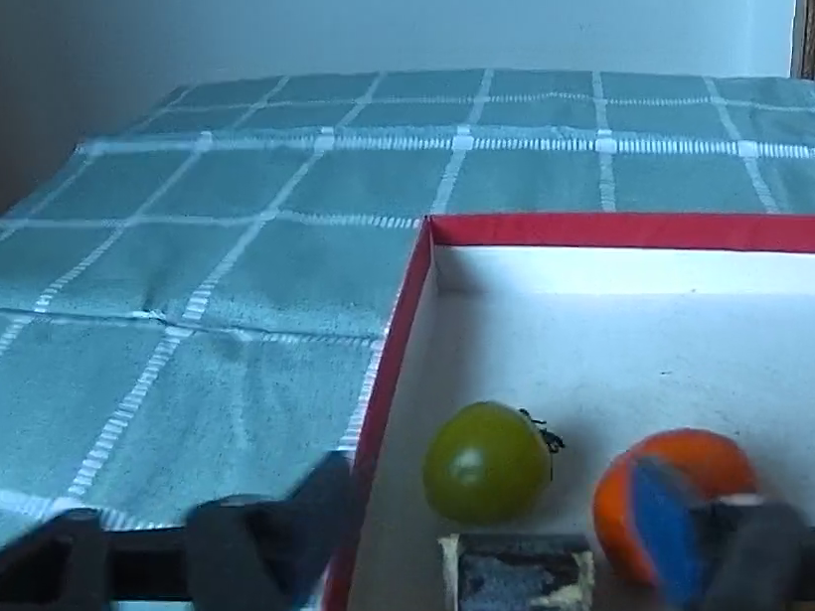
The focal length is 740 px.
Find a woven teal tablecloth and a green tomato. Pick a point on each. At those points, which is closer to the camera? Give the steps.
Woven teal tablecloth: pixel (116, 353), depth: about 27.9 cm
Green tomato: pixel (485, 476), depth: about 19.0 cm
Compare the depths: 19.0 < 27.9
Closer: green tomato
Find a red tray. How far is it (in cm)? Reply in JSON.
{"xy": [733, 231], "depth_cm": 29.3}
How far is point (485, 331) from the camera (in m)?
0.282
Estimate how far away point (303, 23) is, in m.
0.746
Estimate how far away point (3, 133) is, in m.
0.728
